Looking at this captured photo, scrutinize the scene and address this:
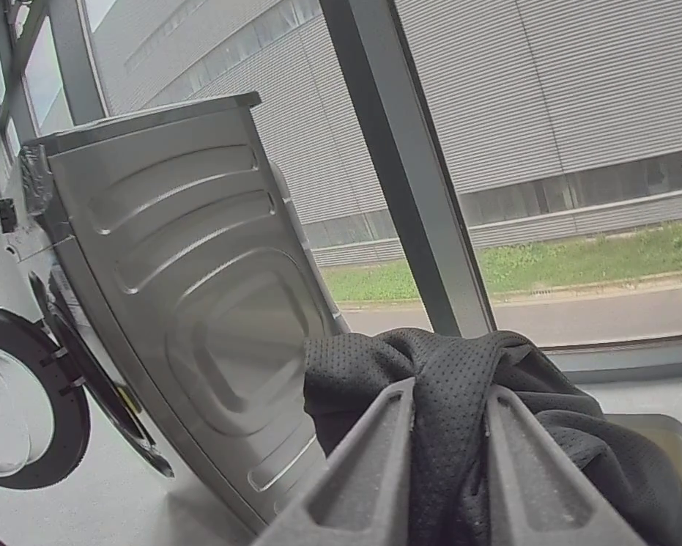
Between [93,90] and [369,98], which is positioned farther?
[93,90]

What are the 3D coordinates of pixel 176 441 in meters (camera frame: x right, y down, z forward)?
(-0.235, 0.239, 0.530)

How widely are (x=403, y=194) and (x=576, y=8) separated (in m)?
0.48

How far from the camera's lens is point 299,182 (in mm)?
1036

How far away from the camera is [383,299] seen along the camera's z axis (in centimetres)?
106.8

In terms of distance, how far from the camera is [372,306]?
1.11 m

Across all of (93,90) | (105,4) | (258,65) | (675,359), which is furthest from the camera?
(93,90)

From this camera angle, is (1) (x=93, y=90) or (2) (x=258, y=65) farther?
(1) (x=93, y=90)

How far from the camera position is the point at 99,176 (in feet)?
1.52

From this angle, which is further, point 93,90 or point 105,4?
point 93,90

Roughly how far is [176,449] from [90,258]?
279mm

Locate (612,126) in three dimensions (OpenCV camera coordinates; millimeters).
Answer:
(495, -257, 545)

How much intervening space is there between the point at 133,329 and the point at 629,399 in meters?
0.92

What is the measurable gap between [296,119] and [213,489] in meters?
0.81

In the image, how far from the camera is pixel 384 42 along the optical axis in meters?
0.65

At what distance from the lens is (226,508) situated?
58.0 cm

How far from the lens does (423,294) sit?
0.81 meters

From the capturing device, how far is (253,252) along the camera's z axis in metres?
0.65

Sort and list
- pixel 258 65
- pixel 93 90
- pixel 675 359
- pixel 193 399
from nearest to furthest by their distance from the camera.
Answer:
pixel 193 399 → pixel 675 359 → pixel 258 65 → pixel 93 90

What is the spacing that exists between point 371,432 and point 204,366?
54.2 centimetres

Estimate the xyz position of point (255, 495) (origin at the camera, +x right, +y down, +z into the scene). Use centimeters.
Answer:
(-15.0, 36.3, 60.7)

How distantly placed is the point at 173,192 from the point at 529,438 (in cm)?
57.0

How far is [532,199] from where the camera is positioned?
2.337 ft
